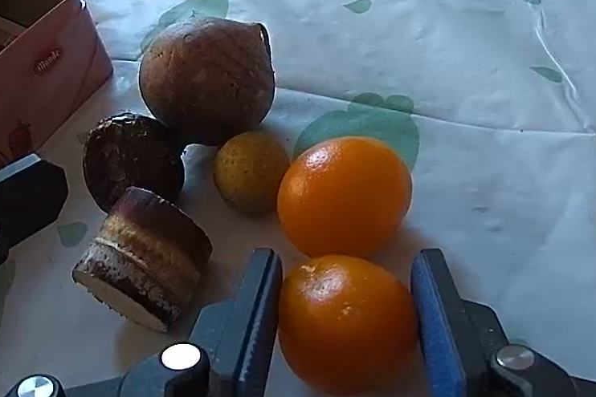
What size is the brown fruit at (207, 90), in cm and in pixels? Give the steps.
Physical span ≈ 4.3 cm
Opposite edges: (207, 18), (207, 143)
Span in pixels = 143 - 18 = 125 px
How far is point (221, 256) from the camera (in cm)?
14.9
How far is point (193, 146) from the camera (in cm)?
18.2
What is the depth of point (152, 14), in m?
0.26
